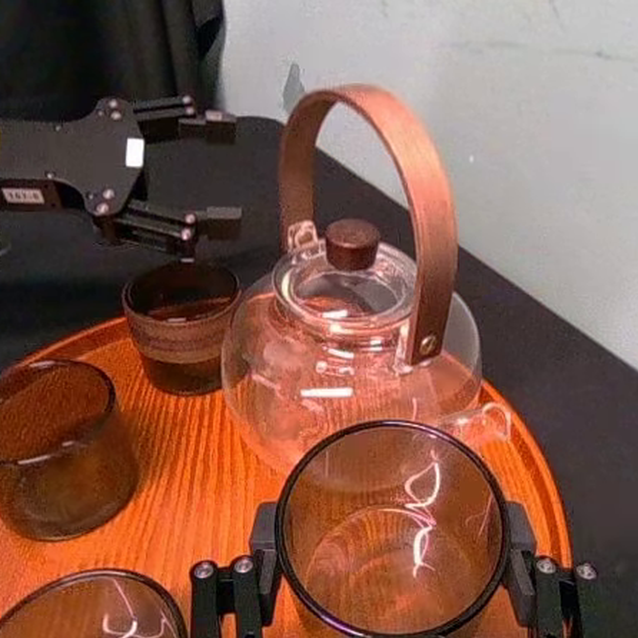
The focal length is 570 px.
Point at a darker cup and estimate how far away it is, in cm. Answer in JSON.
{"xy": [42, 437], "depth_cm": 29.7}
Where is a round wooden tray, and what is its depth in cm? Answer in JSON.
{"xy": [203, 485], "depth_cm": 29.9}
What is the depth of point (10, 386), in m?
0.276
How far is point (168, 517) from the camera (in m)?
0.283
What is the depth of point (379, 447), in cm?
19.1
